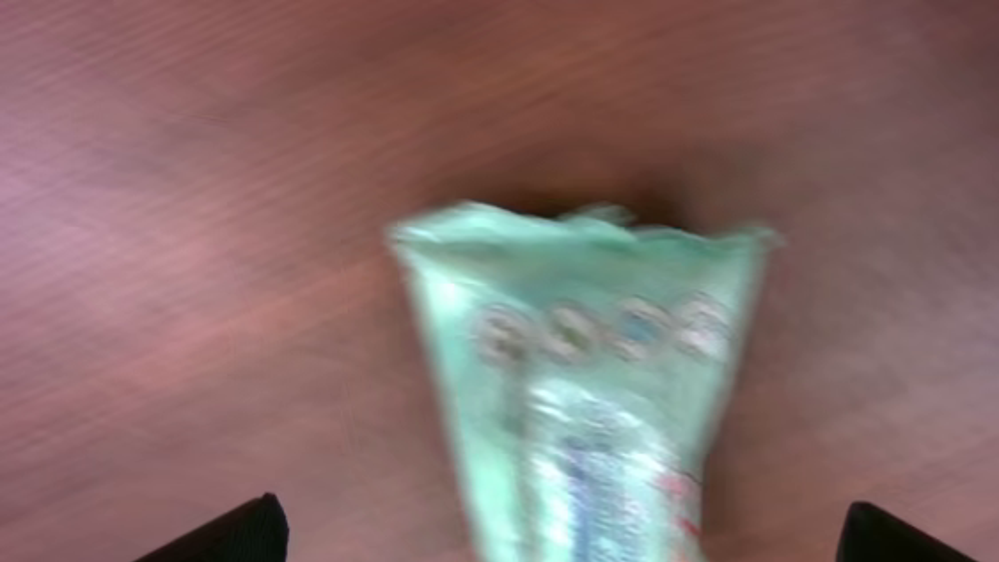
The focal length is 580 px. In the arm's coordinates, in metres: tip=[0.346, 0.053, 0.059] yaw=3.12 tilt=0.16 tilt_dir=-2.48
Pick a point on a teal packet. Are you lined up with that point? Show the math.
Teal packet: pixel (586, 311)
Spot straight below the gripper: (543, 423)
Offset right in the image ≈ 0.009 m
Offset up in the image ≈ 0.024 m
Image right, in the arm's axes = (cos(yaw), sin(yaw)) = (cos(3.12), sin(3.12)) = (-1.000, 0.022)
Image up, in the arm's axes = (-sin(yaw), cos(yaw)) = (-0.022, -1.000)
Move = offset right * image right + offset up * image up = 0.009 * (-1.000, 0.022) + 0.024 * (-0.022, -1.000) = (-0.010, -0.024) m
Target = tip + move = (0.346, 0.053) + (-0.010, -0.024) = (0.336, 0.029) m
Distance to move = sqrt((-0.010)^2 + (-0.024)^2) = 0.026 m
Lined up (within 0.02 m)? 0.026 >= 0.02, so no
